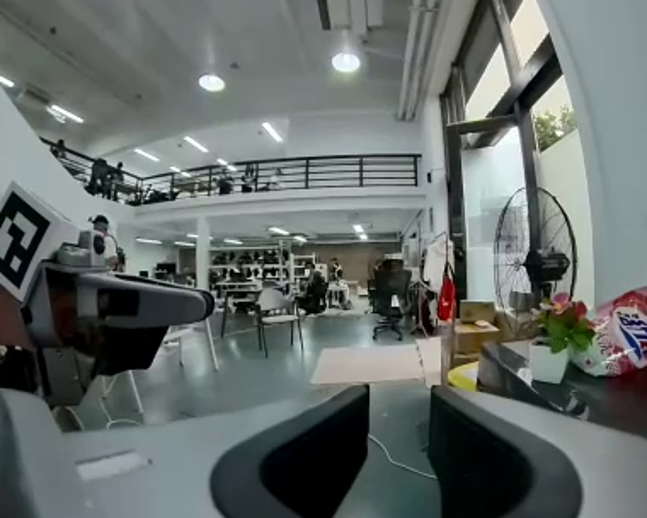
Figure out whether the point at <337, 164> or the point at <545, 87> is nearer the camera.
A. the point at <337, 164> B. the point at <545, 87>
B
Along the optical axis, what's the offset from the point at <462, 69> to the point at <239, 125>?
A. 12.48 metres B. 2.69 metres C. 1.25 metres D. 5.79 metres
B
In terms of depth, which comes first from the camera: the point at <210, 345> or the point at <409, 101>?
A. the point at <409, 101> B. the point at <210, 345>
B
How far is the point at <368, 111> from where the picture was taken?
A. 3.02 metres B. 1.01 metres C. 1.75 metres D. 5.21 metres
D
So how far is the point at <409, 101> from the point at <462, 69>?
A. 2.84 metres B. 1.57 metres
B
